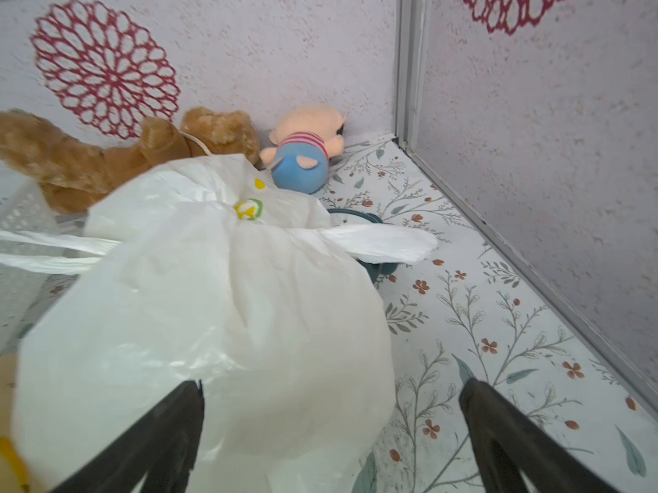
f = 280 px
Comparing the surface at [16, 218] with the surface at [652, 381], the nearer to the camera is the surface at [652, 381].
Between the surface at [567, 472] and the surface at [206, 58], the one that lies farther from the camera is the surface at [206, 58].
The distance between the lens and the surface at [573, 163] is 0.270 meters.
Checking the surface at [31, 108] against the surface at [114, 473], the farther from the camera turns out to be the surface at [31, 108].
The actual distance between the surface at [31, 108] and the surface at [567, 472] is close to 0.651 meters.
